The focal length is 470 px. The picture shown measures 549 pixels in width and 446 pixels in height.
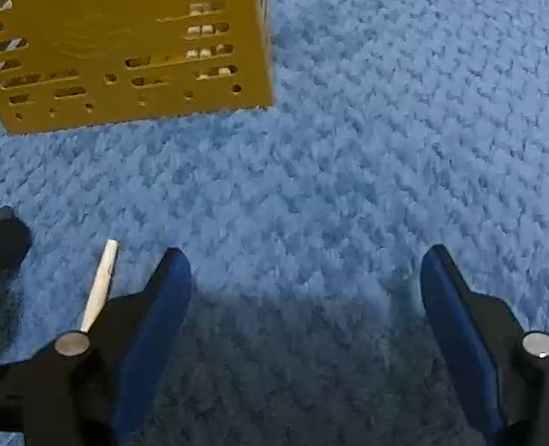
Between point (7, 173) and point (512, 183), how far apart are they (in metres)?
0.23

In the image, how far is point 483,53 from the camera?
0.21 metres

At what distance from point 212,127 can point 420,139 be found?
0.304 feet

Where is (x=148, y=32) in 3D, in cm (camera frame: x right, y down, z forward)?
(-5.4, -7.8, 17.8)

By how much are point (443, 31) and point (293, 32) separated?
8.5 centimetres

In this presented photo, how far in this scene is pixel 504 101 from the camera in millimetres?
191

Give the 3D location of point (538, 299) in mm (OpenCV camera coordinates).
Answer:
(86, 29, 135)

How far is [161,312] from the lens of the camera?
10.2 centimetres

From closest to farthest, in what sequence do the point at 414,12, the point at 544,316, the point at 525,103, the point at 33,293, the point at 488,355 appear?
the point at 488,355 < the point at 544,316 < the point at 33,293 < the point at 525,103 < the point at 414,12

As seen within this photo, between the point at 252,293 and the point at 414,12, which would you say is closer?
the point at 252,293

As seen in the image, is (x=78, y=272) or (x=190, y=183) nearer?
(x=78, y=272)

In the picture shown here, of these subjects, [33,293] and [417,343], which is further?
[33,293]

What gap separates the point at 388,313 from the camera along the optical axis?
0.473 feet

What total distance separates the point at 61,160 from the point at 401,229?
158 millimetres

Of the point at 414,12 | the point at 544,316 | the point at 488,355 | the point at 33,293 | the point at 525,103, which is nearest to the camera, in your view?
the point at 488,355

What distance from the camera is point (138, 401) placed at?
83 millimetres

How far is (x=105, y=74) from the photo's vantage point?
7.68 inches

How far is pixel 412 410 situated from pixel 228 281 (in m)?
0.07

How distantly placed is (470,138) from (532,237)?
0.05m

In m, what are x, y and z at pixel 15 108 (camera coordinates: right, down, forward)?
(-0.137, -0.053, 0.211)

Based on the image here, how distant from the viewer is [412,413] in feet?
0.41

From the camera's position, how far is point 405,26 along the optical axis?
235 mm

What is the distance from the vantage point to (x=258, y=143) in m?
0.20
